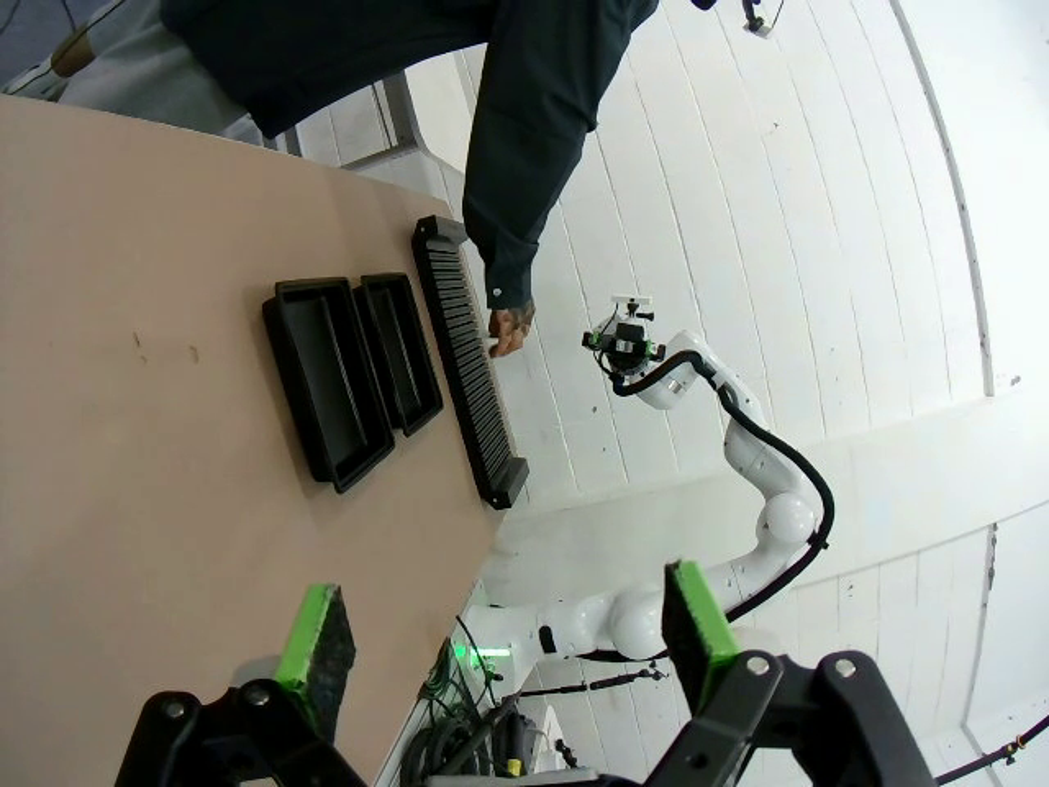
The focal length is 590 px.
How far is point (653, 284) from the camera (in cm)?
201.6
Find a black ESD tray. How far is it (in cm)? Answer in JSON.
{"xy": [312, 318], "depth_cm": 55.1}
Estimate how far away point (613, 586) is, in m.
2.119
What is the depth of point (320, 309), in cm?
56.6
